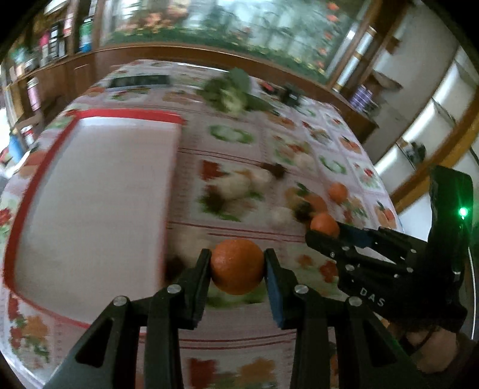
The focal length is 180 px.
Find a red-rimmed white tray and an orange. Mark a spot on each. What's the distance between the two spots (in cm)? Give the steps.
Red-rimmed white tray: at (89, 234), depth ≈ 14.7 cm
Orange: at (236, 259), depth ≈ 9.9 cm
Offset in the image plane ≈ 15.6 cm
Depth offset = 14.7 - 9.9 = 4.8 cm
Total distance = √(offset in the image plane² + depth offset²) = √(15.6² + 4.8²) = 16.3 cm
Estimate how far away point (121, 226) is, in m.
0.166
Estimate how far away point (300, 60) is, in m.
0.964
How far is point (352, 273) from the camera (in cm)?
10.0
